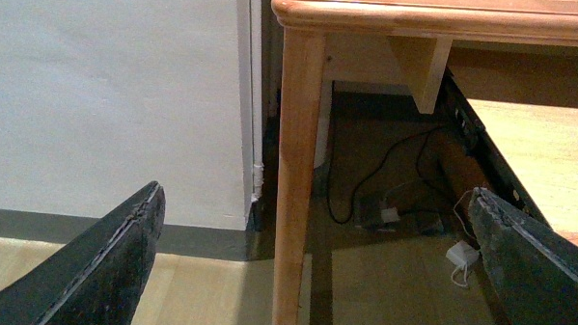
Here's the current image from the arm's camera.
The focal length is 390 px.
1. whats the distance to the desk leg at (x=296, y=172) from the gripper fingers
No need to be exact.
around 33 cm
